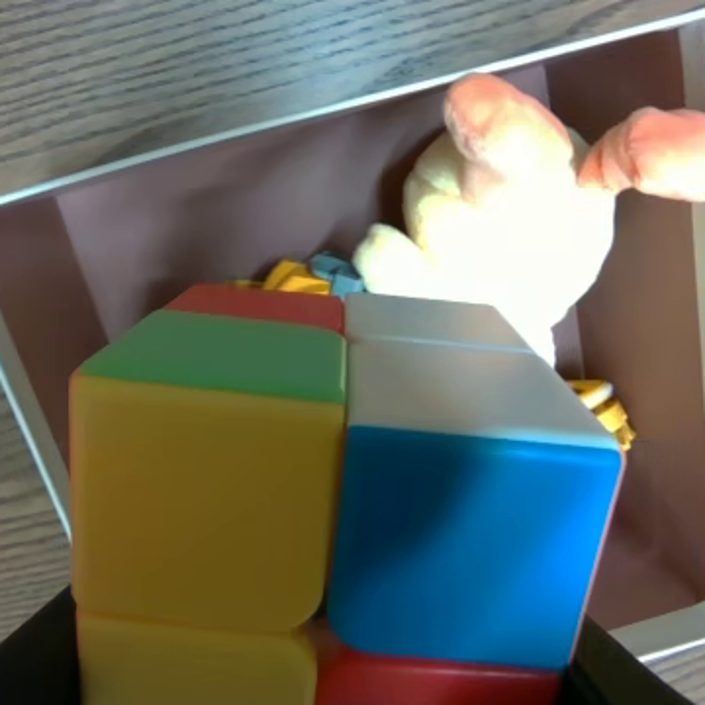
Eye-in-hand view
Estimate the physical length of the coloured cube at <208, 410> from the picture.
Roughly 3.5 cm.
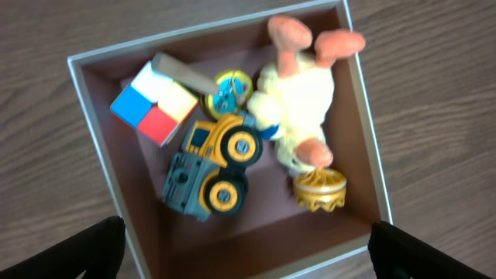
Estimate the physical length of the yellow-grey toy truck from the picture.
Roughly 9.1 cm.
